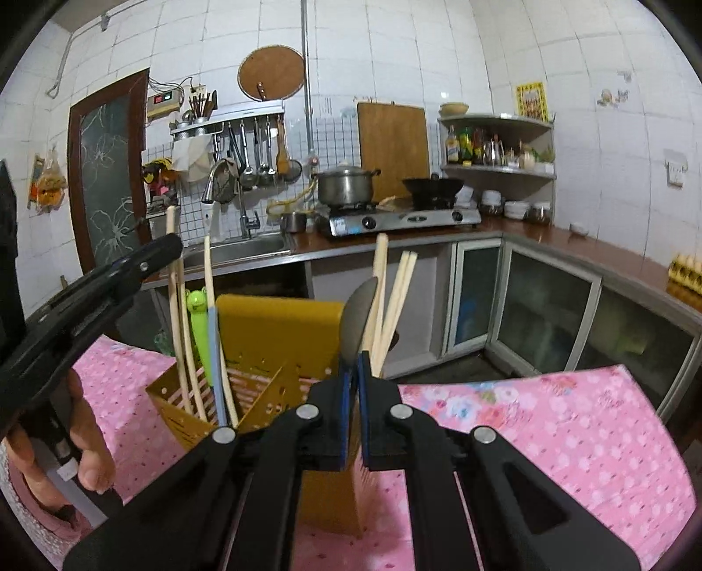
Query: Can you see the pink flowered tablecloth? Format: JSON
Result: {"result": true}
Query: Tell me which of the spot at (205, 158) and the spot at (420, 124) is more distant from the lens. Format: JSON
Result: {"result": "spot at (420, 124)"}
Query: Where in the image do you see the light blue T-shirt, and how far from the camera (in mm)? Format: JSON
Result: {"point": null, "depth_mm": null}
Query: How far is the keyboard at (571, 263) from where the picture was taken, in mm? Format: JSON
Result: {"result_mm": null}
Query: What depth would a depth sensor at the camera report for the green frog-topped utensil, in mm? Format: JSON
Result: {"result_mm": 181}
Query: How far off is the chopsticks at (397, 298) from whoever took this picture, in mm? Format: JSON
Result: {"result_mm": 153}
